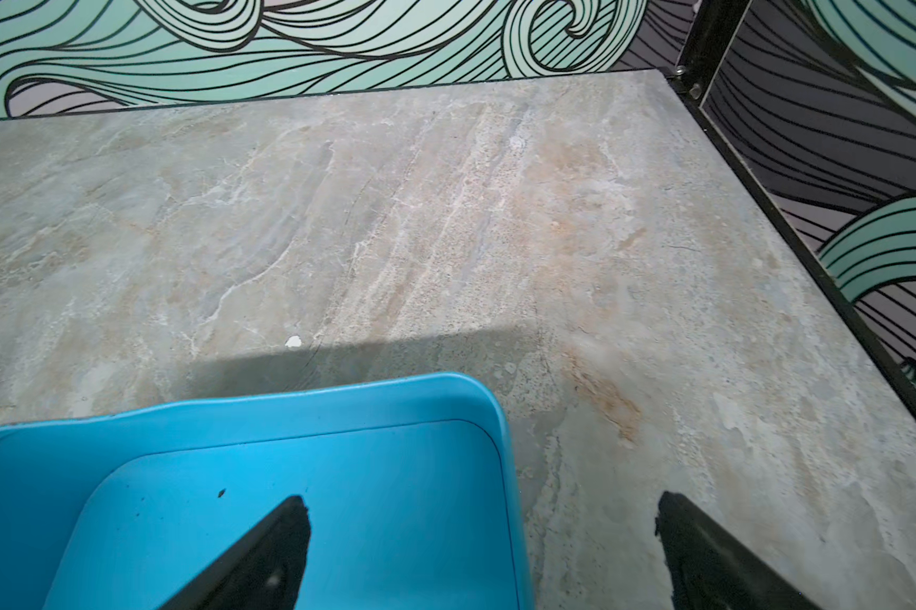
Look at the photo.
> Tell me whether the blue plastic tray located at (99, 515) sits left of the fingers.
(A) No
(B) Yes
B
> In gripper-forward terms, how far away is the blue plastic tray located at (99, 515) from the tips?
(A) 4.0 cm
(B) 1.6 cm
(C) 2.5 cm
A
